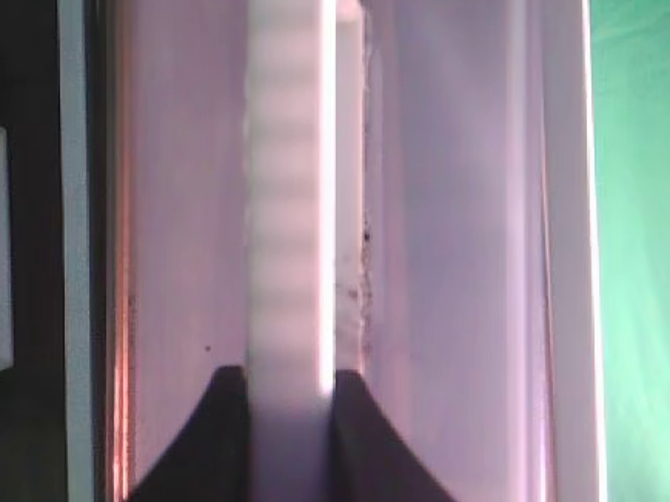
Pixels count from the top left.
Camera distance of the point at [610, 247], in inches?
The distance between the lens and the point at [610, 247] is 19.2 in.
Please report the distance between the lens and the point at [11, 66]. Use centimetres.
Along the camera's viewing axis, the point at [11, 66] is 30.7 cm out.
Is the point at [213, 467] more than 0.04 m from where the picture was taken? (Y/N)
Y
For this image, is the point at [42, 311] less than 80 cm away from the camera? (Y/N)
Y
